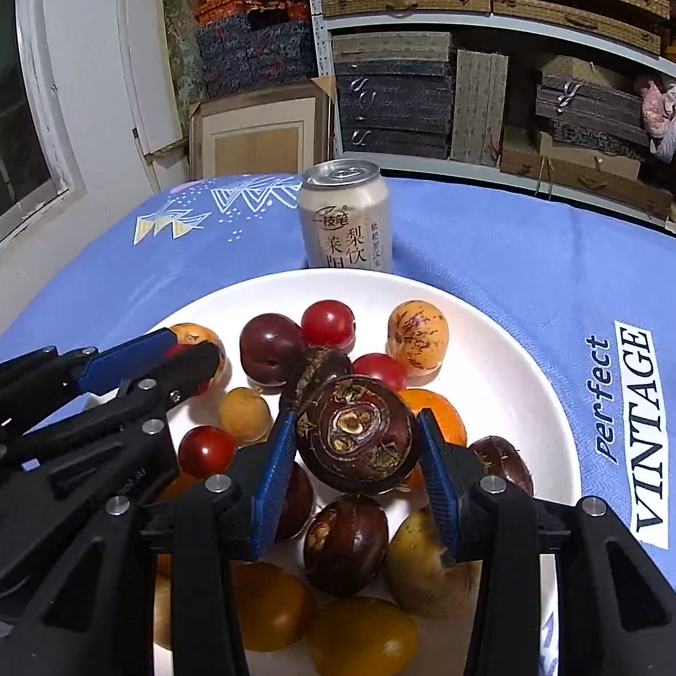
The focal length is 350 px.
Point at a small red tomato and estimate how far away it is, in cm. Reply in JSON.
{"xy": [328, 322], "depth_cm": 19.7}
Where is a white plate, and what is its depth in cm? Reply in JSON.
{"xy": [501, 393], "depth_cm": 16.4}
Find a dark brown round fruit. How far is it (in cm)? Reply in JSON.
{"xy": [347, 539], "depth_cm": 10.4}
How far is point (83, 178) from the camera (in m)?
0.874
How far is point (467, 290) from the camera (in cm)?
23.6
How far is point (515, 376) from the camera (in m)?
0.161
